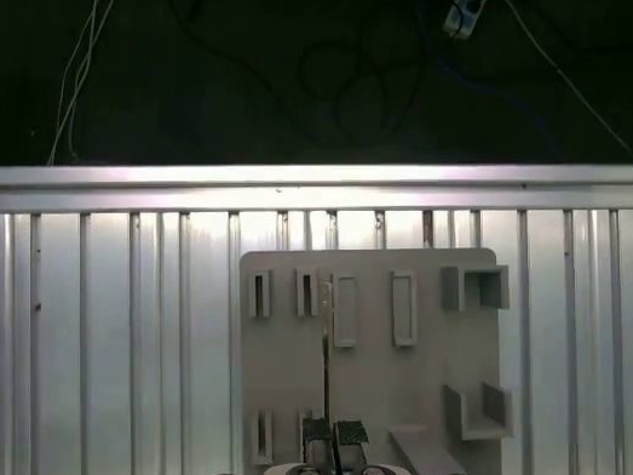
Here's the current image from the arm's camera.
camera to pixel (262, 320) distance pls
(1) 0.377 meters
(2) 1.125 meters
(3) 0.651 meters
1
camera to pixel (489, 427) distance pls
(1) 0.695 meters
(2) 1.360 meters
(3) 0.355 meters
3
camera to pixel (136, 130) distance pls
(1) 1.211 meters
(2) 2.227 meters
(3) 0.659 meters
1
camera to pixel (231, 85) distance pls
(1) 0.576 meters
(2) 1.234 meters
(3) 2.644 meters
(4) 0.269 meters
2
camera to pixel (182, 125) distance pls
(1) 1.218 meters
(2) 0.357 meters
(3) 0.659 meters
1
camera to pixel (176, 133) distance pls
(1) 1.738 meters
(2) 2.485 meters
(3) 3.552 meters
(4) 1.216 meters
4
